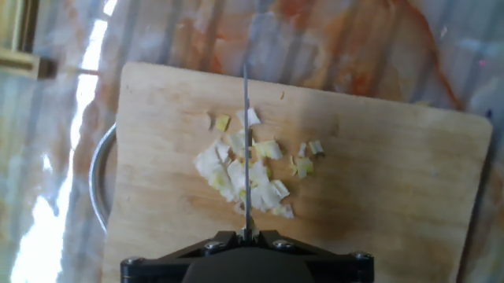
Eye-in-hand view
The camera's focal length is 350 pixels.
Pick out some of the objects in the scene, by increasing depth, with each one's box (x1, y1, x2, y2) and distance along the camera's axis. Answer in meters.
- chopped white cabbage piece: [297, 157, 313, 179]; 0.321 m
- wooden cutting board: [103, 63, 491, 283]; 0.321 m
- chopped white cabbage piece: [309, 140, 324, 155]; 0.322 m
- chopped white cabbage piece: [236, 108, 261, 127]; 0.326 m
- chopped white cabbage piece: [254, 140, 283, 160]; 0.326 m
- chopped white cabbage piece: [271, 180, 290, 199]; 0.327 m
- chopped white cabbage piece: [249, 160, 269, 187]; 0.328 m
- chopped white cabbage piece: [254, 182, 281, 209]; 0.328 m
- chopped white cabbage piece: [215, 115, 231, 132]; 0.330 m
- chopped white cabbage piece: [250, 188, 263, 209]; 0.331 m
- chopped white cabbage piece: [271, 204, 295, 219]; 0.331 m
- chopped white cabbage piece: [228, 160, 246, 192]; 0.331 m
- chopped white cabbage piece: [213, 139, 230, 164]; 0.332 m
- chopped white cabbage piece: [193, 145, 220, 179]; 0.335 m
- chopped white cabbage piece: [207, 165, 233, 191]; 0.336 m
- chopped white cabbage piece: [234, 201, 246, 215]; 0.337 m
- round metal ring: [88, 123, 116, 233]; 0.362 m

